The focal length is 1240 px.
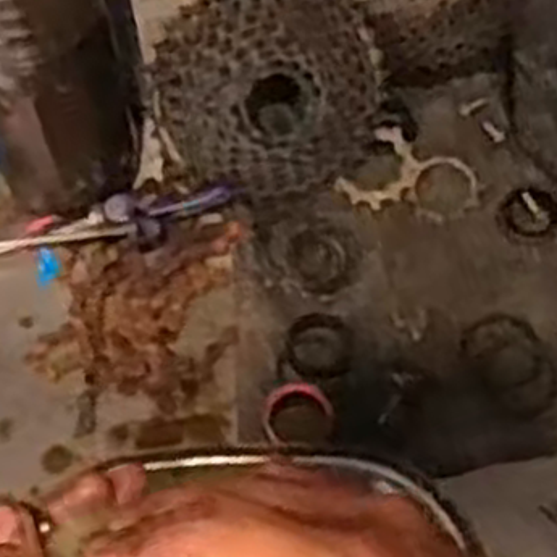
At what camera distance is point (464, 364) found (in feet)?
2.092

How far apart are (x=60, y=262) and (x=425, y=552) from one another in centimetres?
35.3

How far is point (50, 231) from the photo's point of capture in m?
0.671

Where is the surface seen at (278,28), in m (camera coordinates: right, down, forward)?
(0.000, -0.130, 0.637)

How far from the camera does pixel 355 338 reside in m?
0.655

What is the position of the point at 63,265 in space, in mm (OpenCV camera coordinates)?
(-118, -7, 682)

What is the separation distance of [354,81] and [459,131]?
79mm

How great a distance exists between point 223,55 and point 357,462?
21.6cm

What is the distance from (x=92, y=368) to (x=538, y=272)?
0.789ft

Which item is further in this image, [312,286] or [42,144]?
[312,286]

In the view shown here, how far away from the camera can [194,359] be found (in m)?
0.657

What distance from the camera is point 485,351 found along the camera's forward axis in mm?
643

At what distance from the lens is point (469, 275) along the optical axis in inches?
26.39

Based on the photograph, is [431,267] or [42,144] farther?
[431,267]

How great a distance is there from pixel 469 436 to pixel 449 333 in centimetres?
5.7

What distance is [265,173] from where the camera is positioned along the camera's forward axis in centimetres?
65.9

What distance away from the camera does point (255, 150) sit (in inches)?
25.67

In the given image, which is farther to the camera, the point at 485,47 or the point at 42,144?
the point at 485,47

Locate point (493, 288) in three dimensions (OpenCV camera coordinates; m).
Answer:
(0.114, 0.005, 0.665)

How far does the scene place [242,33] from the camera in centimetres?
63.3

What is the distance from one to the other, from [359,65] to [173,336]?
177mm
